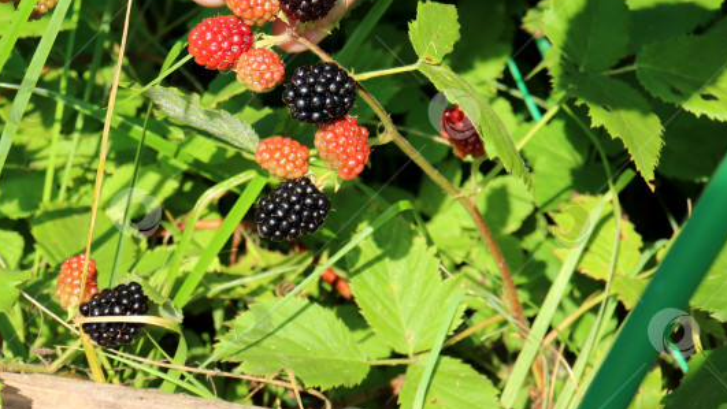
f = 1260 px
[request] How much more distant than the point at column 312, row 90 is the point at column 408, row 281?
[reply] I'd say 0.056 meters.
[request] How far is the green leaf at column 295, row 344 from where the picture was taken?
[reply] I'd say 0.350 meters.
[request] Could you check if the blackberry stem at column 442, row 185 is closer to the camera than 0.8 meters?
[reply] Yes
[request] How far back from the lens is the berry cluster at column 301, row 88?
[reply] 0.300 meters, roughly.
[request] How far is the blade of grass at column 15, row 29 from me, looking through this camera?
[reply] Looks like 0.309 meters.
